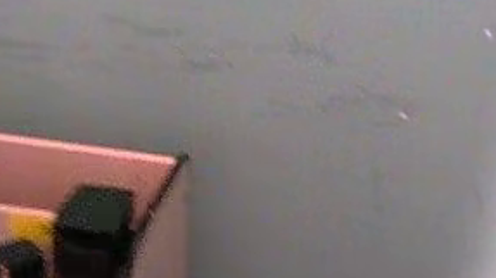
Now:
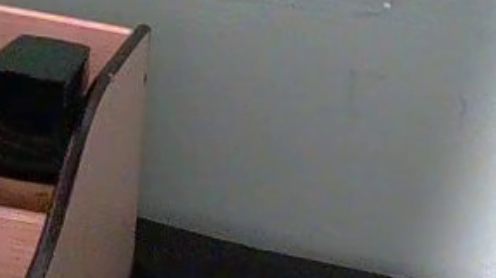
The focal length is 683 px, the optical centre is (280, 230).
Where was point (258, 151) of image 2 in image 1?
[293, 242]
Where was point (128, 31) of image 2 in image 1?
[170, 161]
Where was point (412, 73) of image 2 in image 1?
[428, 172]
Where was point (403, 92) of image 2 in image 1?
[422, 189]
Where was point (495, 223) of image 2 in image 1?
out of view
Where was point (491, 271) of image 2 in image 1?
out of view
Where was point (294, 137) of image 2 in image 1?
[325, 230]
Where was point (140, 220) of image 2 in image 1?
out of view
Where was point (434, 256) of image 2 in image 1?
out of view
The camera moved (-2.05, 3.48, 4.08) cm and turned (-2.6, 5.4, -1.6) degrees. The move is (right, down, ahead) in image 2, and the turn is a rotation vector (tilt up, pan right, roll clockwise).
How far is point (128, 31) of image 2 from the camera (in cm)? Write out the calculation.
Same point in image 1: (170, 161)
Lens distortion: small
With the camera's turn undone = (170, 161) rotated by (2.6, -5.4, 1.6) degrees = (104, 124)
Parallax in y = 124 - 31 = 93 px
Pixels from centre = 124 - 230 = -106 px
Depth = (focal length * move down - pixels from centre * move ahead) / parallax = (683 * 3.48 - (-106) * 4.08) / 93 = (2376.84 - (-432.48)) / 93 = 2809.32 / 93 = 30.2 cm
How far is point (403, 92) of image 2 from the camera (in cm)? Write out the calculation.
Same point in image 1: (422, 189)
Lens distortion: small
With the camera's turn undone = (422, 189) rotated by (2.6, -5.4, 1.6) degrees = (358, 162)
Parallax in y = 162 - 92 = 70 px
Pixels from centre = 162 - 230 = -68 px
Depth = (focal length * move down - pixels from centre * move ahead) / parallax = (683 * 3.48 - (-68) * 4.08) / 70 = (2376.84 - (-277.44)) / 70 = 2654.28 / 70 = 37.9 cm
